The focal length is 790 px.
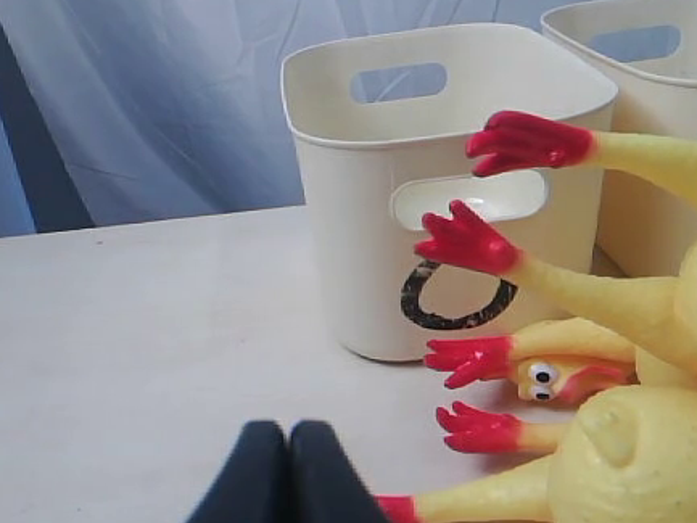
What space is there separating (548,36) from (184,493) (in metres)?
0.401

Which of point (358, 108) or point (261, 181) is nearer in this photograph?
point (358, 108)

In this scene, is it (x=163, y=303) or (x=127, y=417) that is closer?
(x=127, y=417)

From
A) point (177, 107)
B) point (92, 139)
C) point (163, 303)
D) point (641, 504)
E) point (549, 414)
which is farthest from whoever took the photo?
point (92, 139)

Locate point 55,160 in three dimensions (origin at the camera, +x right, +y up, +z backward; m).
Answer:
(-0.360, 0.125, -0.952)

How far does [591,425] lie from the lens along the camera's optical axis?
0.985 ft

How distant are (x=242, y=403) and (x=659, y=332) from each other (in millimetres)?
232

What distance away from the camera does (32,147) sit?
950 millimetres

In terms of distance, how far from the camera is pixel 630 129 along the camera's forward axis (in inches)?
18.95

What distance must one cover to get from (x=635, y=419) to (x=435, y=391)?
167 mm

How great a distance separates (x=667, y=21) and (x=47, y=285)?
0.529 metres

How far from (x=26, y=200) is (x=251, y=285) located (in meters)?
0.557

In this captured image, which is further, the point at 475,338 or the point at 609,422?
the point at 475,338

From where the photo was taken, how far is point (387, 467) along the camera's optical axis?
0.401 m

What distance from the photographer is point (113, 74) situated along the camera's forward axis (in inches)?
34.58

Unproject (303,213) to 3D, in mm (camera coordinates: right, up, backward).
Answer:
(-39, 42, -684)

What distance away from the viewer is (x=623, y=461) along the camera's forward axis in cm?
28.8

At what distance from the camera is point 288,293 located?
22.19 inches

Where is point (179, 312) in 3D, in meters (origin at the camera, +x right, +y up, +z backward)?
(-0.119, -0.036, -0.550)

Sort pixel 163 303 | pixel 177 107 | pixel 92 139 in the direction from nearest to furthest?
pixel 163 303, pixel 177 107, pixel 92 139

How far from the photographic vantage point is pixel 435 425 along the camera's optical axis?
0.427 m

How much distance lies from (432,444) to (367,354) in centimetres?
8.5

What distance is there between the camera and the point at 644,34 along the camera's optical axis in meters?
0.675
